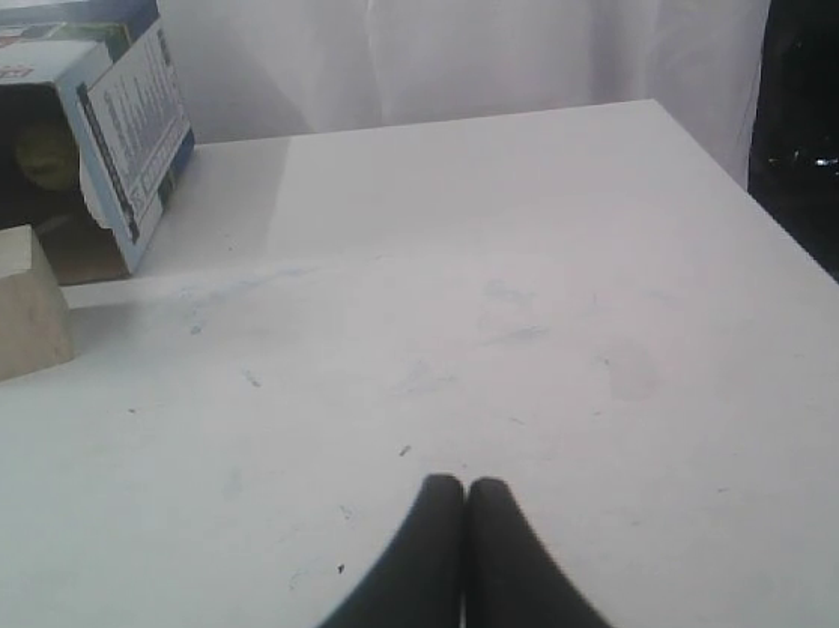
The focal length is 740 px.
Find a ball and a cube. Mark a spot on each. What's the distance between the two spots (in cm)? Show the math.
Ball: pixel (47, 150), depth ≈ 45.4 cm
Cube: pixel (20, 305), depth ≈ 42.1 cm
Gap in the image plane ≈ 9.5 cm
Depth gap = 45.4 − 42.1 = 3.3 cm
Distance = √(gap in the image plane² + depth gap²) = √(9.5² + 3.3²) = 10.1 cm
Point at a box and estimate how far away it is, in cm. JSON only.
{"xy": [130, 105], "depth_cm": 54.7}
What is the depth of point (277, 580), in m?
0.313
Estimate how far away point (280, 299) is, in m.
0.492
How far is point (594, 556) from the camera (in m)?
0.310
